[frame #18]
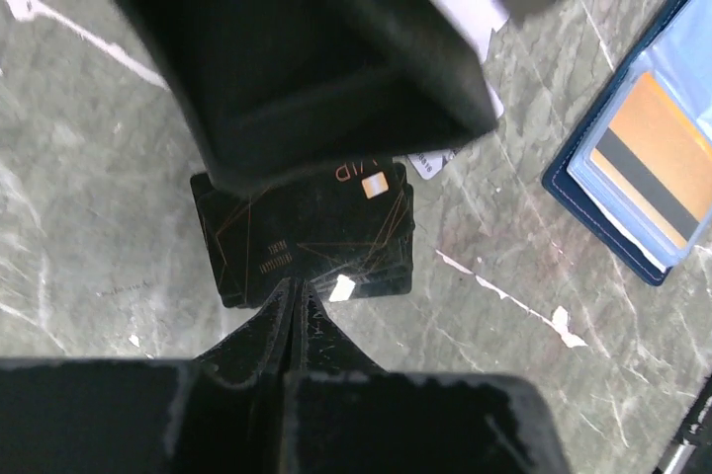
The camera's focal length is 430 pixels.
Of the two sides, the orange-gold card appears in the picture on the right.
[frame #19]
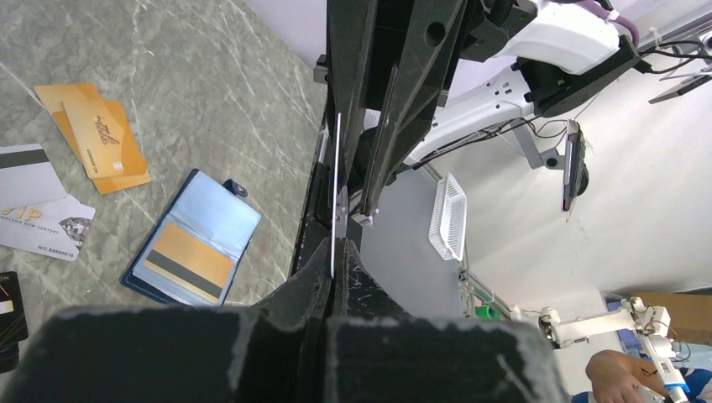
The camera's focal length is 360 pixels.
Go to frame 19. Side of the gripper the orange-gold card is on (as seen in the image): left
